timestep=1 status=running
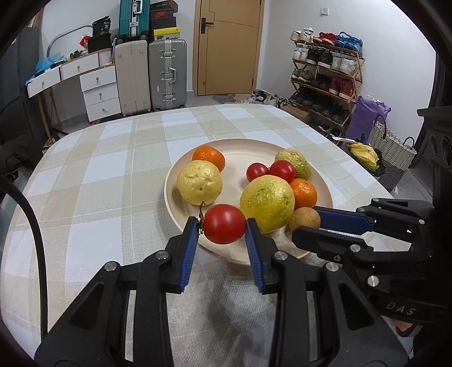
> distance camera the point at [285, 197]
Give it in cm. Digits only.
14.1
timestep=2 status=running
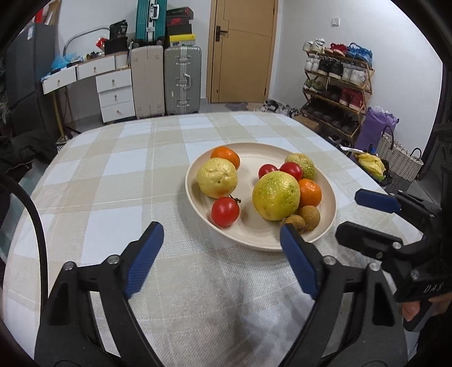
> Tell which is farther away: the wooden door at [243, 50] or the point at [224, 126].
wooden door at [243, 50]
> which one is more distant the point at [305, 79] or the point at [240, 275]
point at [305, 79]
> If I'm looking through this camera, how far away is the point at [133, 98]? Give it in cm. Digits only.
133.4
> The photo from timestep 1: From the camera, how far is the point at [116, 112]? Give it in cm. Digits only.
132.2
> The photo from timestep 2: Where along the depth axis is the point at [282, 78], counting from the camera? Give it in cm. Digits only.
204.7
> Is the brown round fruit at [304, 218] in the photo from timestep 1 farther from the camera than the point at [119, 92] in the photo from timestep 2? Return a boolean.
false
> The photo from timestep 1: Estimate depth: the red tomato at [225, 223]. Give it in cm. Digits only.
10.6
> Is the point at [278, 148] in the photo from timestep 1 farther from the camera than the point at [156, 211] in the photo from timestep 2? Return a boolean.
true
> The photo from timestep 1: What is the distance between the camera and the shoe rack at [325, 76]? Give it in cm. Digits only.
116.2
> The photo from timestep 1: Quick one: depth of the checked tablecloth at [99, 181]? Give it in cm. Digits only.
20.9
